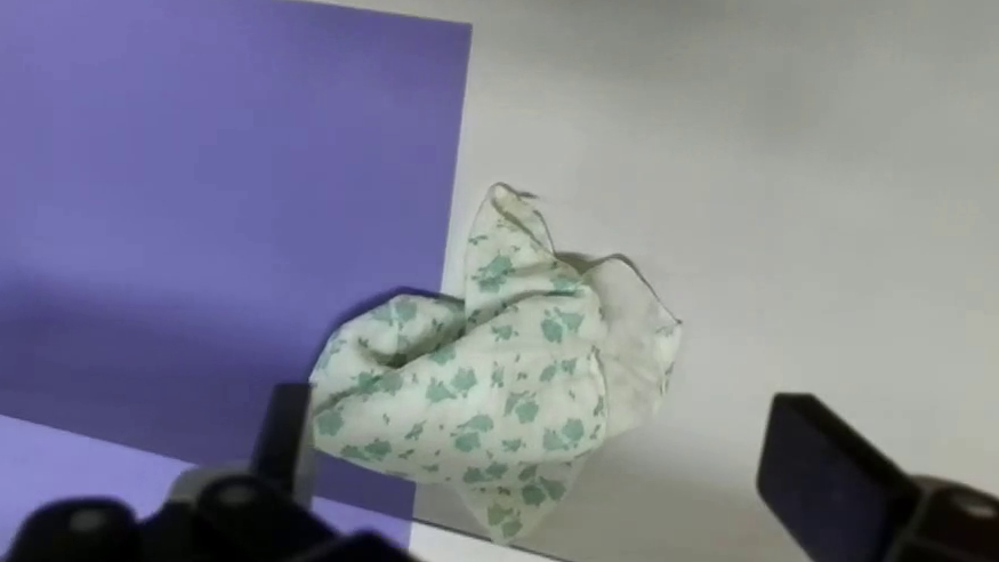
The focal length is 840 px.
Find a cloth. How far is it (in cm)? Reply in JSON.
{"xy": [480, 388], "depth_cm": 43.8}
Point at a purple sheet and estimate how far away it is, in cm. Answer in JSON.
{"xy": [201, 134], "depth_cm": 42.6}
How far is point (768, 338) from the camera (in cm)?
51.3
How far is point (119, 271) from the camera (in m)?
0.441
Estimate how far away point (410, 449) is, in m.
0.450
